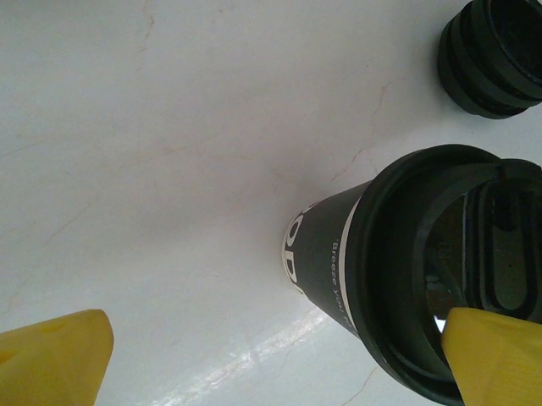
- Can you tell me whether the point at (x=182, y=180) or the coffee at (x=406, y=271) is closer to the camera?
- The nearer to the camera, of the point at (x=182, y=180) and the coffee at (x=406, y=271), is the coffee at (x=406, y=271).
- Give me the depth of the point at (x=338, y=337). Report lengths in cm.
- Measured from the camera, the point at (x=338, y=337) is 22.0 centimetres away.
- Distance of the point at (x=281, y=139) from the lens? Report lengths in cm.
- From the viewpoint of this photo, the point at (x=281, y=139) is 21.7 centimetres away.
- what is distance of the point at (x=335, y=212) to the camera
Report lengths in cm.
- The distance from the camera to the point at (x=335, y=212) is 13.8 centimetres.
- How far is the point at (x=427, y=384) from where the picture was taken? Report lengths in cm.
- The range from the camera to the point at (x=427, y=384) is 10.0 centimetres.
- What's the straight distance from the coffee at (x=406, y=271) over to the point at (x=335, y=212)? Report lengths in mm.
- The coffee at (x=406, y=271) and the point at (x=335, y=212) sit about 48 millimetres from each other.
